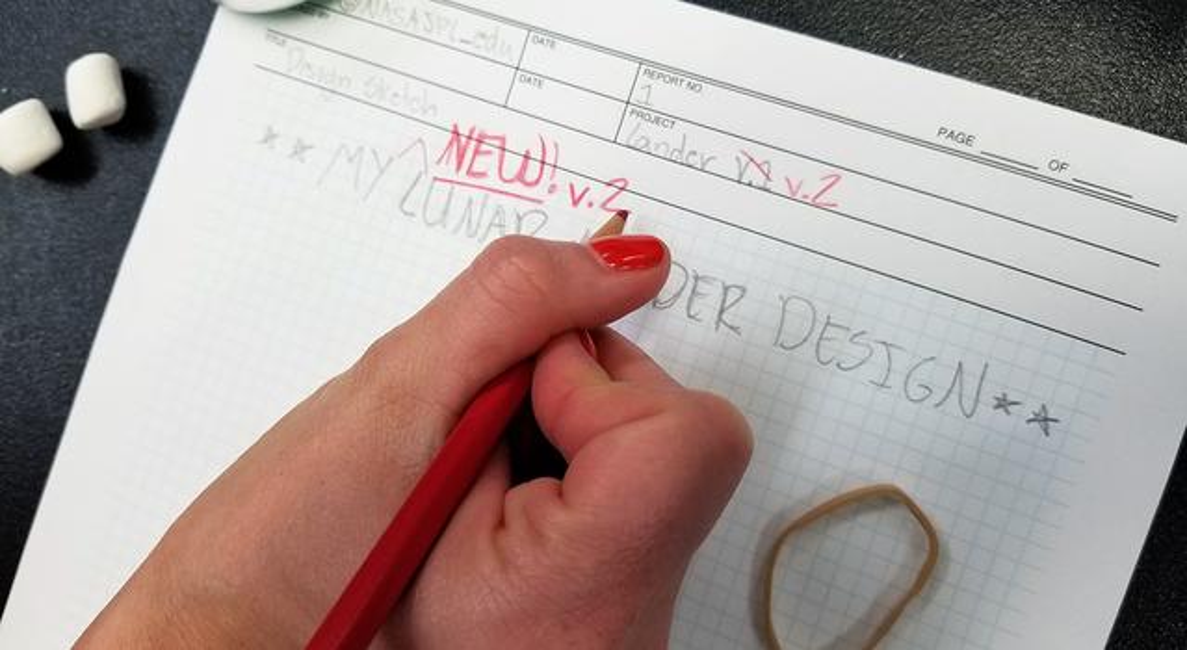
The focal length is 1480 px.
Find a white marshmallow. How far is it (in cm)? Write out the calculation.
Position in the image: (95, 91)
Edges: (93, 54), (97, 127)
Size in the image = sqrt((97 - 93)^2 + (127 - 54)^2) = 73 px
True size: about 1.4 cm
Depth = focal length * true size / size in the image = 1480 * 1.4 / 73 = 28.4 cm
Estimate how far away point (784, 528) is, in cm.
25.3
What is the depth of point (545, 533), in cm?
20.4
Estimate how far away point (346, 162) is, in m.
0.28
